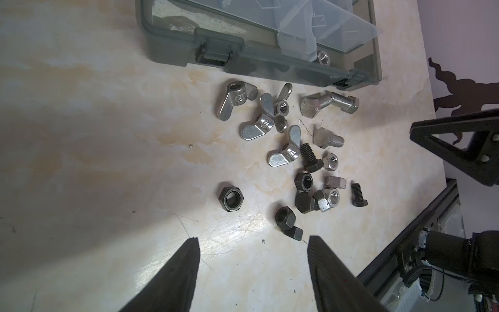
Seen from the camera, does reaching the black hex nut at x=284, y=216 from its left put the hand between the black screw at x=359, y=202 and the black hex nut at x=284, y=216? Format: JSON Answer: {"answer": "no"}
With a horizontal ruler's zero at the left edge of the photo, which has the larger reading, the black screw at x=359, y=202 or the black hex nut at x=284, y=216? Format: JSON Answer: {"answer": "the black screw"}
